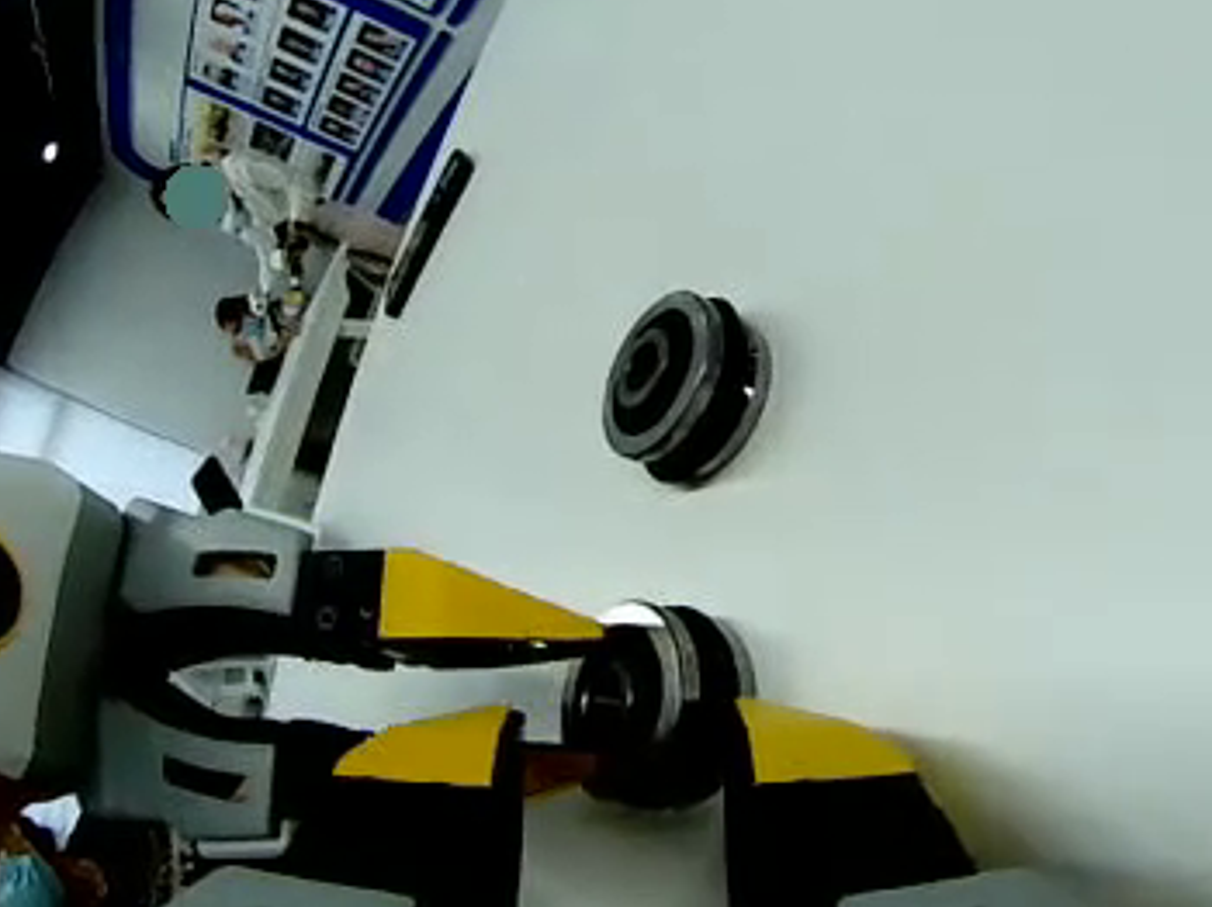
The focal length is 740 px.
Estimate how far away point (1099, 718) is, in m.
0.073
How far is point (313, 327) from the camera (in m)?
1.910
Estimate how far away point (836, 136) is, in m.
0.174
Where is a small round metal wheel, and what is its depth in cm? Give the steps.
Pixel: (690, 375)
Opposite edges: (639, 463), (735, 311)
Size in the image = sqrt((735 - 639)**2 + (463 - 311)**2) = 180 px
True size ~ 4.0 cm
Distance = focal length * true size / size in the image = 740 * 4.0 / 180 = 16.4 cm
